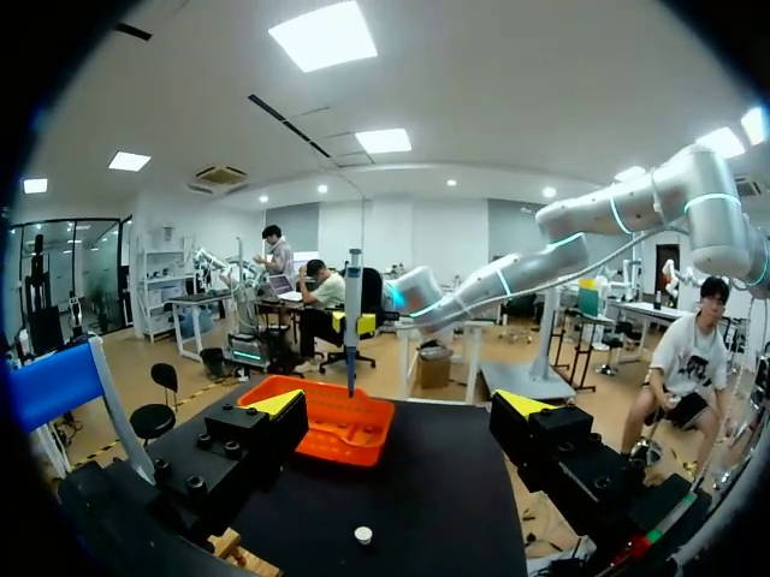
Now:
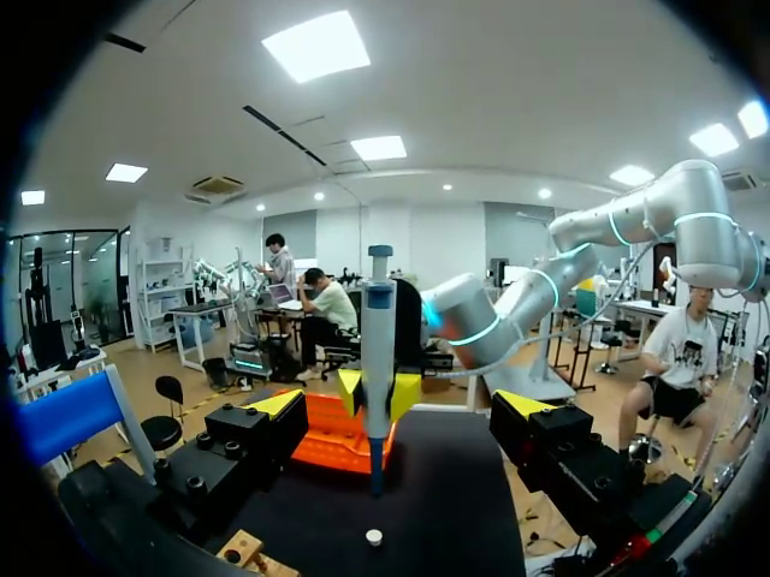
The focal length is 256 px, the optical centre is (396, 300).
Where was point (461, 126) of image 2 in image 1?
[467, 121]
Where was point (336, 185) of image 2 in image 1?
[339, 178]
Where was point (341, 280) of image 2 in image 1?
[342, 273]
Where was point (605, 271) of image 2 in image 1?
[608, 272]
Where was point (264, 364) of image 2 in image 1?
[262, 355]
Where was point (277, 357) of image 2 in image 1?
[275, 349]
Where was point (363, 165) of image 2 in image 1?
[368, 158]
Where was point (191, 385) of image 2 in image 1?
[188, 374]
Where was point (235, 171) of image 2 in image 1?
[238, 161]
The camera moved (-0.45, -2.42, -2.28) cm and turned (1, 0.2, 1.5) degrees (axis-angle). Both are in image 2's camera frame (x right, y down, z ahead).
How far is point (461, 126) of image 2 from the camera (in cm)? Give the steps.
Same point in image 1: (467, 121)
Lens distortion: too large to triangulate
Depth: about 218.6 cm
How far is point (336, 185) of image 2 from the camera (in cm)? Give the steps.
Same point in image 1: (339, 178)
Lens distortion: too large to triangulate
Depth: about 387.0 cm
